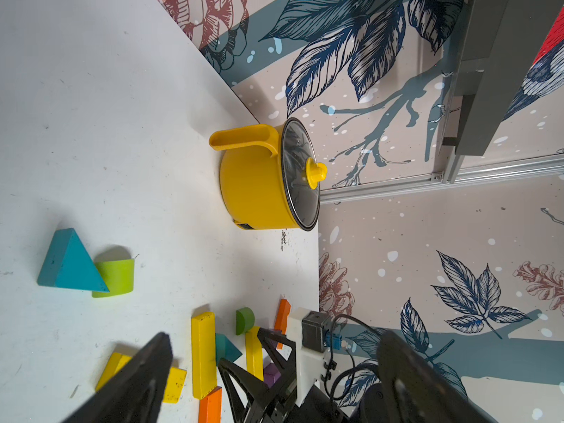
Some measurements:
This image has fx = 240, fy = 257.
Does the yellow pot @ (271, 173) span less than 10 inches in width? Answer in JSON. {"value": true}
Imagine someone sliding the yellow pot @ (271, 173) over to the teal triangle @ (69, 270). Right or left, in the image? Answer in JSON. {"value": "left"}
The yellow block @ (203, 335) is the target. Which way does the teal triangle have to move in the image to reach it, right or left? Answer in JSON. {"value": "right"}
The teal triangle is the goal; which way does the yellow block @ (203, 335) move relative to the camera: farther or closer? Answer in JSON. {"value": "closer"}
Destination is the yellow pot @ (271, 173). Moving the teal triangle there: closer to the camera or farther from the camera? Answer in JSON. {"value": "farther"}
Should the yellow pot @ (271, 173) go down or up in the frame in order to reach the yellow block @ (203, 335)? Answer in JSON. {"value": "down"}
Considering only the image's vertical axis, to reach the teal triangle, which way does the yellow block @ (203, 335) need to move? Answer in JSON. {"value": "up"}
